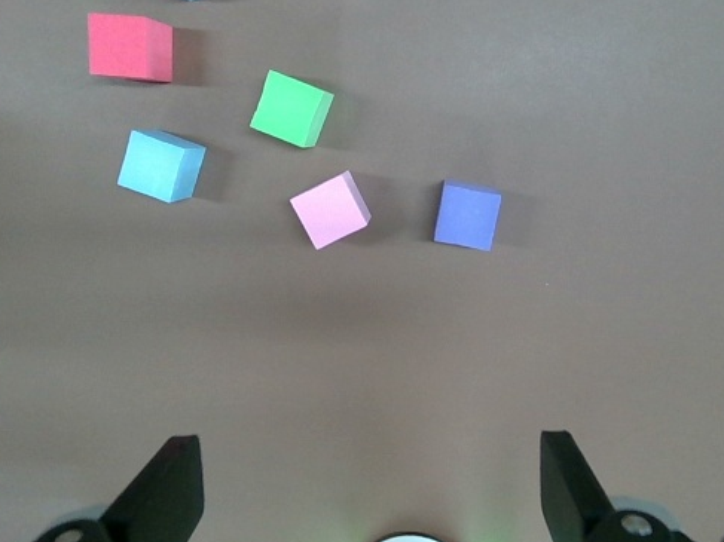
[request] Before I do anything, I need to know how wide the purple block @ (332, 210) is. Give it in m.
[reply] 0.067
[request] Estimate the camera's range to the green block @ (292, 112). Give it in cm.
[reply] 58.2
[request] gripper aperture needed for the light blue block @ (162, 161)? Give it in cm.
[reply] 7.4
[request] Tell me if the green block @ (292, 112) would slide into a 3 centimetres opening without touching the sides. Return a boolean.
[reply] false
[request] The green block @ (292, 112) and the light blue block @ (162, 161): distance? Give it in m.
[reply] 0.146
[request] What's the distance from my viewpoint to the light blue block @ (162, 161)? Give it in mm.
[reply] 596
